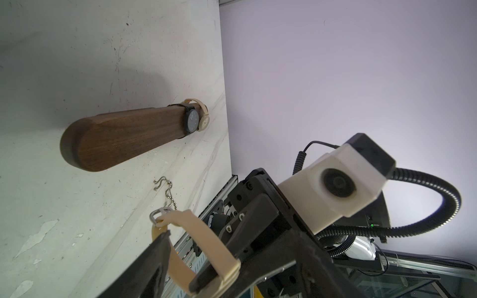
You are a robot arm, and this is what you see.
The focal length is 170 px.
> How much approach distance remains between the fingertips and the beige watch?
1.0 cm
> is it lined up with the beige watch within 5 cm or not
(A) Yes
(B) No
A
> Tell me the sideways offset of the stand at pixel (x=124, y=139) relative to the end effector.
(A) right 12.2 cm
(B) left 12.2 cm
B
> Give me the range from the camera to the stand.
(A) 8.8 cm
(B) 12.8 cm
(C) 18.5 cm
C
